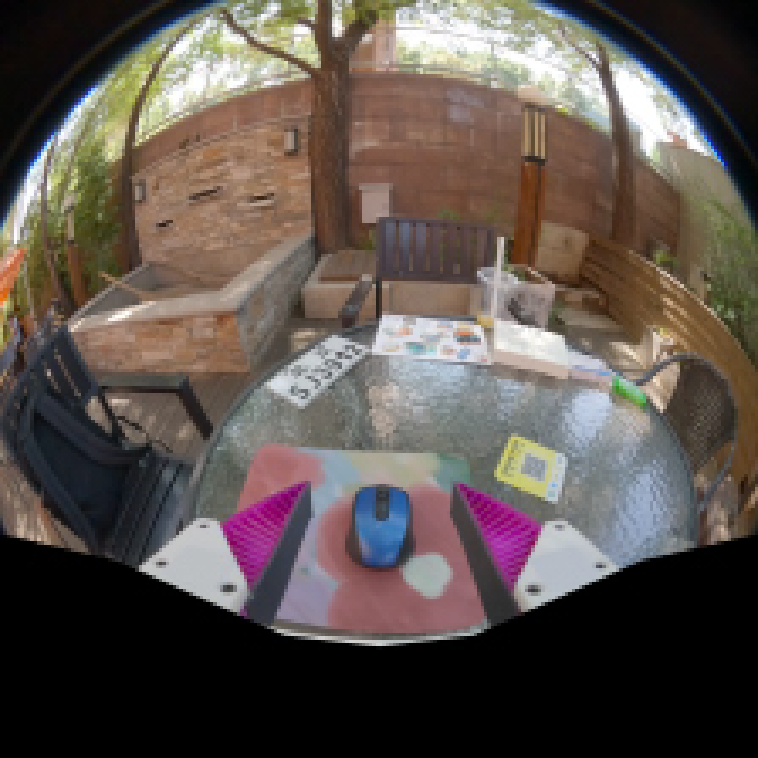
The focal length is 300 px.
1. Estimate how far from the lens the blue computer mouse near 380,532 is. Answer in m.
Approximately 0.233 m.
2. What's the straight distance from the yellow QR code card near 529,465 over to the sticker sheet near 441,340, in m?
Approximately 0.294 m.
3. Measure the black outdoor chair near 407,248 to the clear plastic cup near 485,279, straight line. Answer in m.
Approximately 0.666 m.
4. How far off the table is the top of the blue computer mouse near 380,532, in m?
Approximately 0.034 m.
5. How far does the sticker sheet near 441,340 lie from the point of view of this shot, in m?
Approximately 0.546 m.
